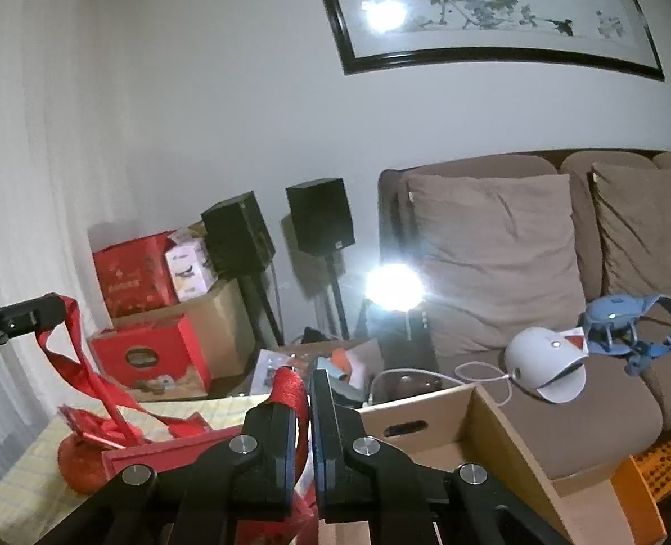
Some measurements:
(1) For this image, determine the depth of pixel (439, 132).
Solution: 1.134 m.
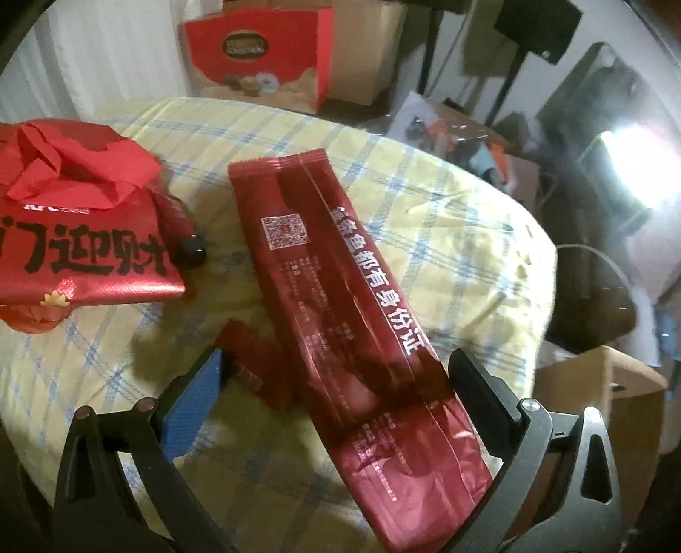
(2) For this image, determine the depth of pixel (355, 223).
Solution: 0.130 m.
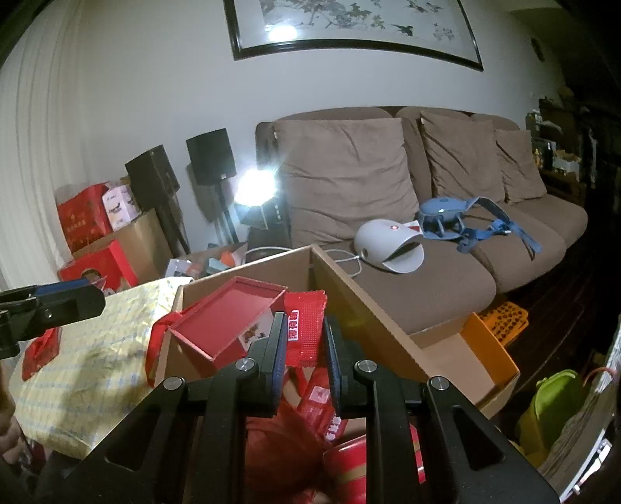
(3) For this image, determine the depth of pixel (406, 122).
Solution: 0.901 m.
